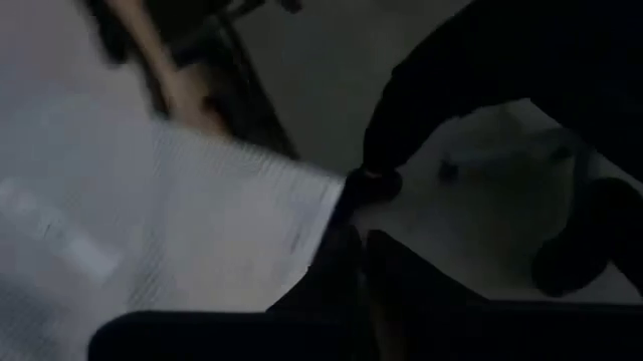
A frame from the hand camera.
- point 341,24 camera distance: 1.209 meters
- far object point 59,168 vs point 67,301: point 59,168
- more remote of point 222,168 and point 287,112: point 287,112
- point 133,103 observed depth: 0.198 meters
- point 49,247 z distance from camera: 0.174 meters
